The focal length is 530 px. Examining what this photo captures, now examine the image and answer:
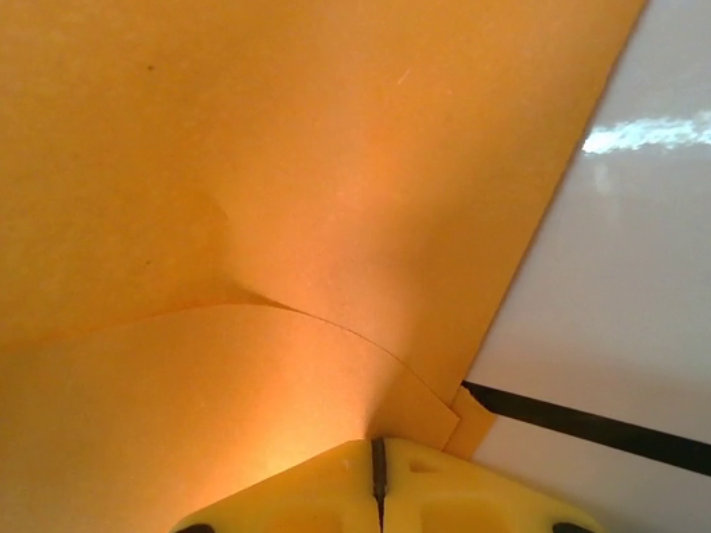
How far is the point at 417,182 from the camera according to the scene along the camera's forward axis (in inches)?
2.73

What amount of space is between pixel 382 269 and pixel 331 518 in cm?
3.5

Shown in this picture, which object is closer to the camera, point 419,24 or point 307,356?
point 419,24

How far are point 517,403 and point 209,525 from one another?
4.3 cm

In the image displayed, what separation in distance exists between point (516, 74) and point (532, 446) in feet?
0.159

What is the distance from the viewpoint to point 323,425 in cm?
9.0

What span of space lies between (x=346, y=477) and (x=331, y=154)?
46 mm

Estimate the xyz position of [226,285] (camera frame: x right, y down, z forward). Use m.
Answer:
(-0.020, 0.003, 0.082)

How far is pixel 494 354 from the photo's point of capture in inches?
2.82

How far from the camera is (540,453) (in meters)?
0.071

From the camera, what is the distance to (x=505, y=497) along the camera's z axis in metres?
0.068

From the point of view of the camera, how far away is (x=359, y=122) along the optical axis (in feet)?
0.229

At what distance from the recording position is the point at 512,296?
6.7 centimetres

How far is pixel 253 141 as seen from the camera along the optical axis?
73 mm

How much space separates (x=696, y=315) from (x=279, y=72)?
2.20 inches

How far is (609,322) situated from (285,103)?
1.91 inches

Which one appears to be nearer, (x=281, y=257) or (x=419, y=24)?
(x=419, y=24)

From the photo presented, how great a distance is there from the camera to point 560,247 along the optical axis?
0.196ft

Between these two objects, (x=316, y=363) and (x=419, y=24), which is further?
(x=316, y=363)

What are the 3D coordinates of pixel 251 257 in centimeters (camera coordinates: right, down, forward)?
(-1.6, -0.1, 8.1)

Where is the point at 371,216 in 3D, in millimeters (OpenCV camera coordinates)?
(2, -7, 75)
